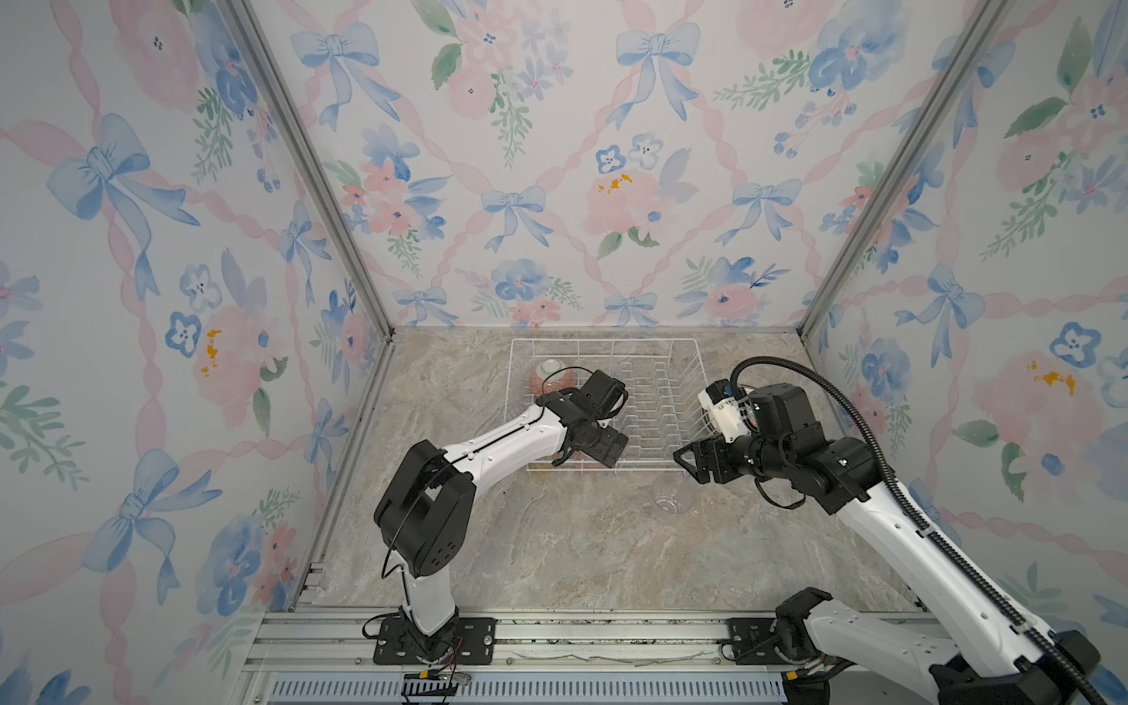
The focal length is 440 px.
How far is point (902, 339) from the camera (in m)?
0.92
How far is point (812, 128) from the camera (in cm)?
86.1
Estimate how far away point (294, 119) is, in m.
0.82
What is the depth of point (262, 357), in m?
0.76
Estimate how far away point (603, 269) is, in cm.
111.7
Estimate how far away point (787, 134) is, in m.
0.87
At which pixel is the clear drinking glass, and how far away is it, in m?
(675, 494), 0.894 m
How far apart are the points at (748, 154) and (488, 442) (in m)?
0.80
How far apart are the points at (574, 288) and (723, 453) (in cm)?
66.0
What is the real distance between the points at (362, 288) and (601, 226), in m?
0.62
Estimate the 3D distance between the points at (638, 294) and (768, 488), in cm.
57.4
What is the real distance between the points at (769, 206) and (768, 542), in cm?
72.3
